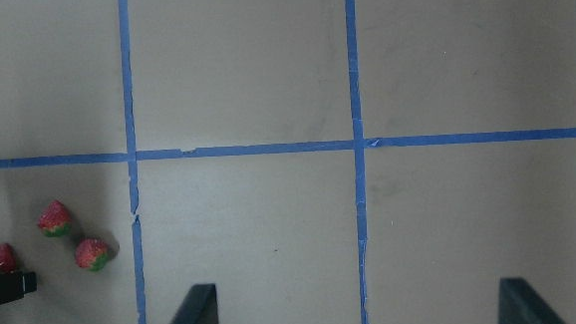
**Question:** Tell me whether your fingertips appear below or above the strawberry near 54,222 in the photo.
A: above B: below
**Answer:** B: below

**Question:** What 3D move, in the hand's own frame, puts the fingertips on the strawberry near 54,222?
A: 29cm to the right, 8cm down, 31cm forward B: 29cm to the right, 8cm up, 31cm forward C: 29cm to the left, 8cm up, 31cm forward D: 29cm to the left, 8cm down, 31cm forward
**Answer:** D: 29cm to the left, 8cm down, 31cm forward

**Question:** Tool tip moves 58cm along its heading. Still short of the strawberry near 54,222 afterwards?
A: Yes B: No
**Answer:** B: No

